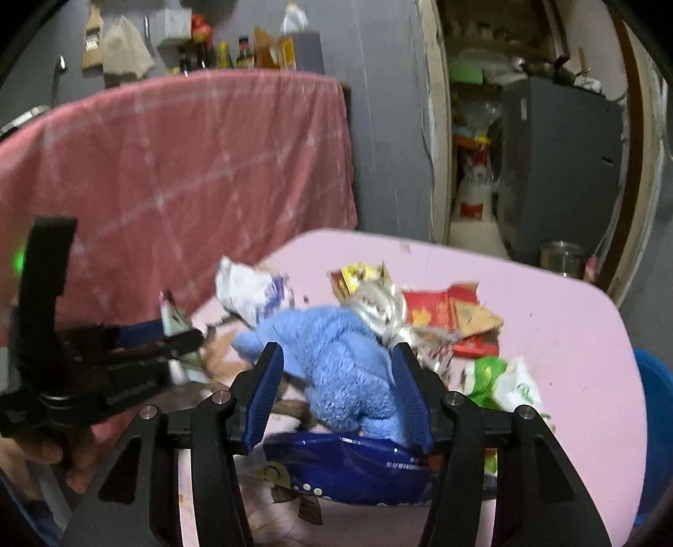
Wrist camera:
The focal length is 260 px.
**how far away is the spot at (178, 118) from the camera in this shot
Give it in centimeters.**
roughly 20.3 centimeters

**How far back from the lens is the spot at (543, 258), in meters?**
roughly 0.734 meters

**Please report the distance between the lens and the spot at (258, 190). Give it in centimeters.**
roughly 34.4 centimeters

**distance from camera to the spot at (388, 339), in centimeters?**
roughly 15.8 centimeters

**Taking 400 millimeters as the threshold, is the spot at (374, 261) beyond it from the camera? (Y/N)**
N

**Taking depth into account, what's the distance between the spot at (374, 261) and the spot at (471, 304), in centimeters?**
roughly 12.5 centimeters

